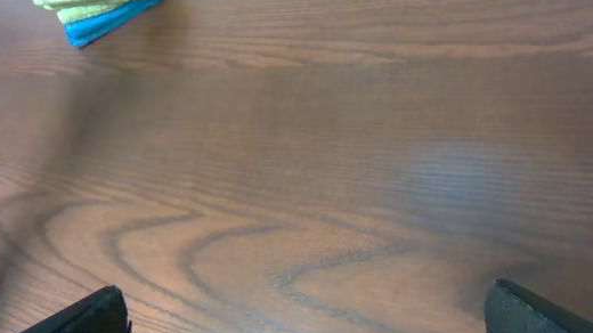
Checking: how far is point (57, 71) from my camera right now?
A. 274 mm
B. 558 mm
B.
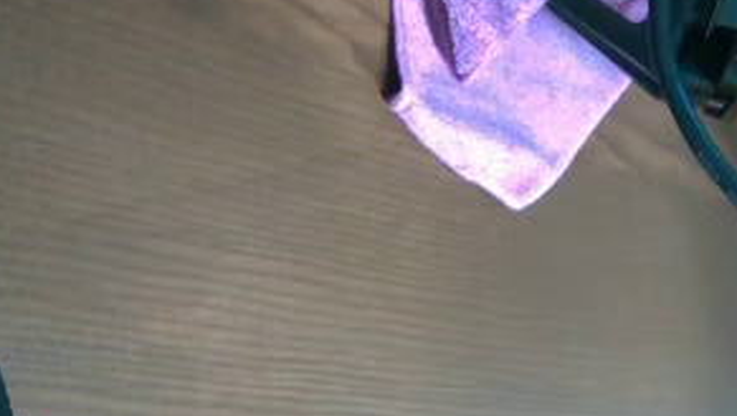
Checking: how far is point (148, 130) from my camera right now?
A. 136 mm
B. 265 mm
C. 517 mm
B.
